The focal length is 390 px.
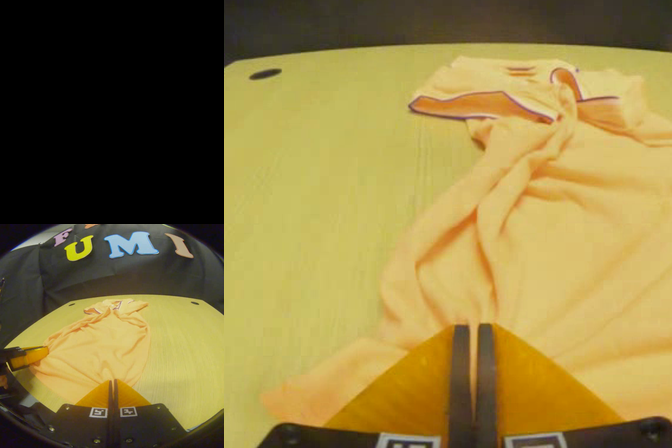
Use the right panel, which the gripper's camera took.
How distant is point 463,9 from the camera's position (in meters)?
0.628

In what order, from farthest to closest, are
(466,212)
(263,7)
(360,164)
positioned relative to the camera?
(263,7)
(360,164)
(466,212)

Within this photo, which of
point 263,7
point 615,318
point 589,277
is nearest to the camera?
point 615,318

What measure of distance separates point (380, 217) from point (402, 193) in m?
0.033

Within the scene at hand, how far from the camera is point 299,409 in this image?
0.143 meters

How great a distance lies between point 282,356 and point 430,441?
0.130 metres

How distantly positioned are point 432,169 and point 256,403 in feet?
0.780

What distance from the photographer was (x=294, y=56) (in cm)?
65.8

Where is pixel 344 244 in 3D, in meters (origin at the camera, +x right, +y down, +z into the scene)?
(-0.068, 0.016, 0.244)

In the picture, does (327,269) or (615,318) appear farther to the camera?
(327,269)

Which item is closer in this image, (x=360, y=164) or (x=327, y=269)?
(x=327, y=269)

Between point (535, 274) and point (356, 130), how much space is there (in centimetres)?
25.8

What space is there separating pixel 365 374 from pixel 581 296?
0.395 ft

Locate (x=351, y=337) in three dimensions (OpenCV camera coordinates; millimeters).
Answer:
(-51, 69, 188)

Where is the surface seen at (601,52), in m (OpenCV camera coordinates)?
(0.304, -0.374, 0.626)

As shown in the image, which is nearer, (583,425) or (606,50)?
(583,425)

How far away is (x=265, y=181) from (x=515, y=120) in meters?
0.237

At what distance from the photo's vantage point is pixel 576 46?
0.654m

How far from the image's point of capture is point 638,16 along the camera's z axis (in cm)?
60.7

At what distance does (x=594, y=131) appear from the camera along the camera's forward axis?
0.336 m

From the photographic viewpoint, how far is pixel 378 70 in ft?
1.765

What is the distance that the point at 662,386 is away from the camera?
0.144m

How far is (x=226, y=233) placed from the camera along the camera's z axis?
251 millimetres
